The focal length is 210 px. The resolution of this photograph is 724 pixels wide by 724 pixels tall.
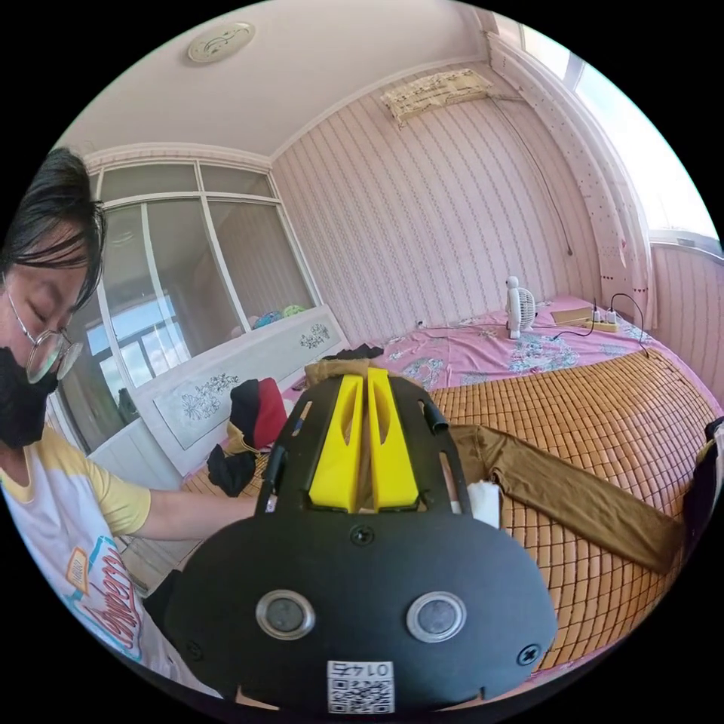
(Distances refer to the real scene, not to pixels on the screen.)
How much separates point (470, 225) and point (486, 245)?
0.621ft

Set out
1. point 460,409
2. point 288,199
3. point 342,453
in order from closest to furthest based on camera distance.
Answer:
point 342,453 → point 460,409 → point 288,199

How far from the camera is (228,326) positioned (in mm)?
1325

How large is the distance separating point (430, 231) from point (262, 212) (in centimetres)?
161.5

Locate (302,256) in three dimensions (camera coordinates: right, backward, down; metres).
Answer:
(-0.612, -1.880, -1.116)

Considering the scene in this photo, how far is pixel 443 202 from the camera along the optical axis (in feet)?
4.09

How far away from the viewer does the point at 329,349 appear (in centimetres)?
188.6

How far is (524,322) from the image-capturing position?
0.84 meters

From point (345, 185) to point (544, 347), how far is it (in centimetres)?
194.0

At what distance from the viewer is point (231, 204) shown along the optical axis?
132.2 cm

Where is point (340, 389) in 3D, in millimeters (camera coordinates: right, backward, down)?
(-11, -99, 10)

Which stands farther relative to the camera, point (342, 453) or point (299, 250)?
point (299, 250)

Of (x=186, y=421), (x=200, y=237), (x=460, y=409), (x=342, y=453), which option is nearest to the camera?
(x=342, y=453)

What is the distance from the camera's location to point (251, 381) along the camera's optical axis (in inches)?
33.29

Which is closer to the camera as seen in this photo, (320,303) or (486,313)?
(486,313)

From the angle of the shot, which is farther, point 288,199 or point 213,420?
point 288,199

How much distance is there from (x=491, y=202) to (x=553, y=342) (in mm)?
1184

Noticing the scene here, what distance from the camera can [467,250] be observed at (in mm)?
1346

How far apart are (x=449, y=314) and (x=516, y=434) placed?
4.541ft

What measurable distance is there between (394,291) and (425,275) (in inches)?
11.73

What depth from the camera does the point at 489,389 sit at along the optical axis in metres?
0.63

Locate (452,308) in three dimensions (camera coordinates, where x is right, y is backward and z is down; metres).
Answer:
(0.718, -1.587, -0.489)

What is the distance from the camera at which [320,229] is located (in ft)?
5.63
